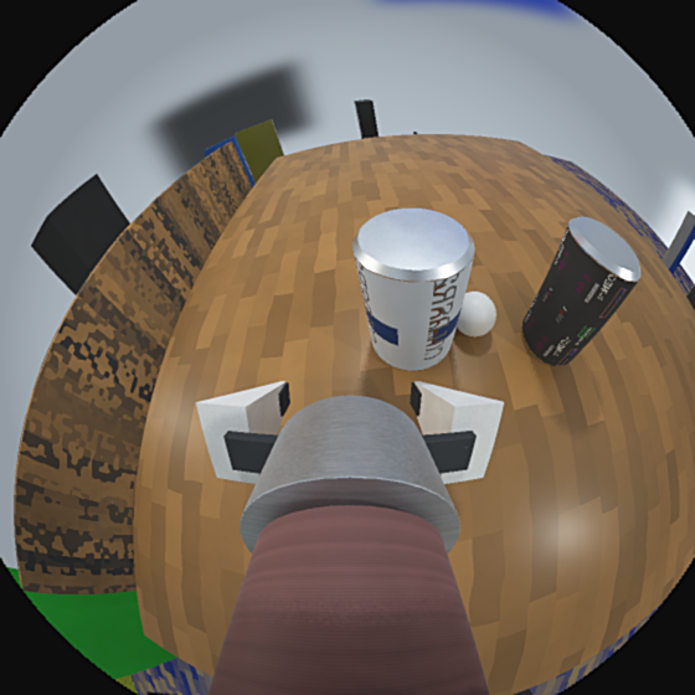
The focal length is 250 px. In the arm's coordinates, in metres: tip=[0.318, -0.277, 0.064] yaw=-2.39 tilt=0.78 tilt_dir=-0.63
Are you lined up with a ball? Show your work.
Ball: pixel (477, 314)
Spot straight below the gripper: (358, 410)
Error right in the image ≈ 0.103 m
Error up in the image ≈ 0.058 m
Image right, in the arm's axes = (cos(yaw), sin(yaw)) = (cos(-2.39), sin(-2.39)) = (-0.731, -0.683)
Image up, in the arm's axes = (-sin(yaw), cos(yaw)) = (0.683, -0.731)
Move = error right × image right + error up × image up = 0.103 × (-0.731, -0.683) + 0.058 × (0.683, -0.731) = (-0.036, -0.113) m
Target = tip + move = (0.318, -0.277) + (-0.036, -0.113) = (0.282, -0.390) m
Distance to move = √((-0.036)² + (-0.113)²) = 0.119 m
Lined up (within 0.02 m)? 0.119 ≥ 0.02, so no
